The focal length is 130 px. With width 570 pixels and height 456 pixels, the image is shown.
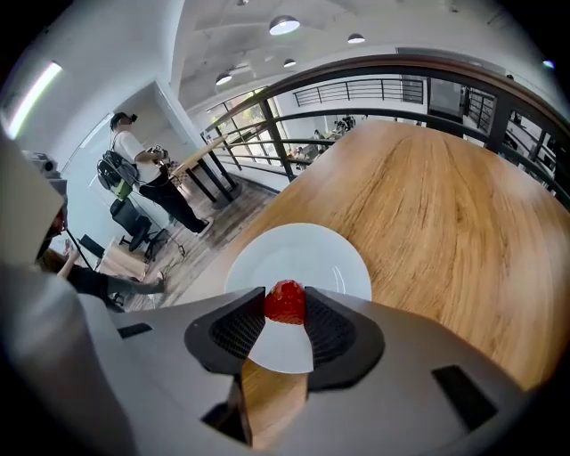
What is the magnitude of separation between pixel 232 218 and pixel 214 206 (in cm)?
69.6

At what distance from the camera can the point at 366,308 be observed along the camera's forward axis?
0.195ft

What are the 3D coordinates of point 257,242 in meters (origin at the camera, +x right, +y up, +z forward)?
(-0.041, -0.015, 0.198)

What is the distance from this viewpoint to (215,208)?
221.9 centimetres

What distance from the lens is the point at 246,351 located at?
0.228 feet

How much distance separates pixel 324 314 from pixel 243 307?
4.7 centimetres

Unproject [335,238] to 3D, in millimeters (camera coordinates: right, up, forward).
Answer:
(64, -7, 169)

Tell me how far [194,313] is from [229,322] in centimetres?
1.8

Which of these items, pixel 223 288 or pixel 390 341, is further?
pixel 223 288

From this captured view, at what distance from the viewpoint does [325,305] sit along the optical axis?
2.71 inches

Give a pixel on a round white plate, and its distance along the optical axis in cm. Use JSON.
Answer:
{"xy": [313, 255], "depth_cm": 17.7}

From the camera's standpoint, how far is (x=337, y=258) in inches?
6.33

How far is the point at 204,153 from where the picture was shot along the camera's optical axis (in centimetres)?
122.9

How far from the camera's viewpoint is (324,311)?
0.229ft

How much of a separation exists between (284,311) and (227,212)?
2176 mm

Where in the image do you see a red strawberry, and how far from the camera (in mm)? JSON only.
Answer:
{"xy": [286, 301], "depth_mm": 92}

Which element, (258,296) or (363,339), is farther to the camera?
(258,296)

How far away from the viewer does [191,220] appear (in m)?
1.69

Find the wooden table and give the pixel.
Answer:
[444, 204]

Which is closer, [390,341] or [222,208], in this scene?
[390,341]
